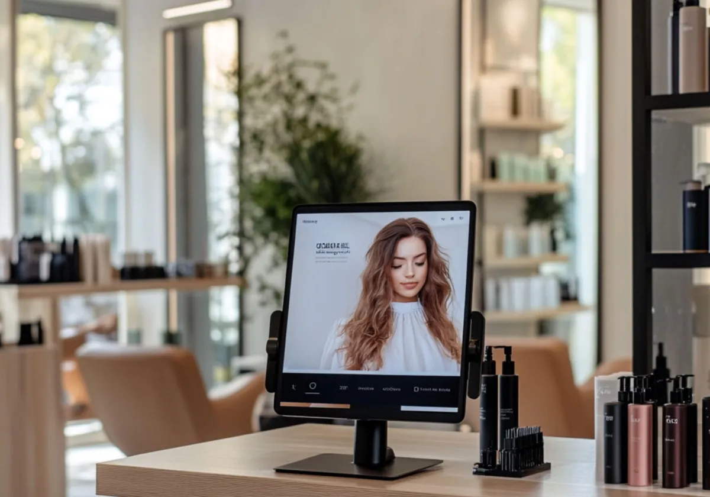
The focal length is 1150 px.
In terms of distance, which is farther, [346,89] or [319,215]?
[346,89]

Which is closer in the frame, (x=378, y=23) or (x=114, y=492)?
(x=114, y=492)

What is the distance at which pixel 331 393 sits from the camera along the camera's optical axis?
2029 mm

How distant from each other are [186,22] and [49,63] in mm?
935

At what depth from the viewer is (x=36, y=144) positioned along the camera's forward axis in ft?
24.0

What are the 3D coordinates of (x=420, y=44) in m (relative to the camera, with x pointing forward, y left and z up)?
(6.49, -0.37, 1.15)

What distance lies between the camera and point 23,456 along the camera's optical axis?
176 inches

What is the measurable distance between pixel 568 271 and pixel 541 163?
62 centimetres

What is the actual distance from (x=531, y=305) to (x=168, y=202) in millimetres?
2726

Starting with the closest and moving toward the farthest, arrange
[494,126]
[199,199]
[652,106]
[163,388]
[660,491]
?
1. [660,491]
2. [652,106]
3. [163,388]
4. [494,126]
5. [199,199]

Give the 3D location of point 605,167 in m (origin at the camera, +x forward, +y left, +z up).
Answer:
(6.26, -1.37, 0.44)

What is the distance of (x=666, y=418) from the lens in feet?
6.11

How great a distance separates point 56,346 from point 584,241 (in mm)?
3067

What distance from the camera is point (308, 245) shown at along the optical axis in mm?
2117

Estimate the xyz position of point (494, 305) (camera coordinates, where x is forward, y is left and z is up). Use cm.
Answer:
(633, -77, -31)

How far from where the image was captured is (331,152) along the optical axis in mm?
6500

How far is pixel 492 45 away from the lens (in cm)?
639

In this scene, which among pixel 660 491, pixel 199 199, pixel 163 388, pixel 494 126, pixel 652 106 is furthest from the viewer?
pixel 199 199

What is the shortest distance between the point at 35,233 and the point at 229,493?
563 cm

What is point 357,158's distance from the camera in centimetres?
656

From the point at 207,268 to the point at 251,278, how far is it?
59 cm

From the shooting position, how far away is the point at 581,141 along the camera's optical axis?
20.8 ft

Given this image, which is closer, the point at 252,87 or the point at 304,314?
the point at 304,314
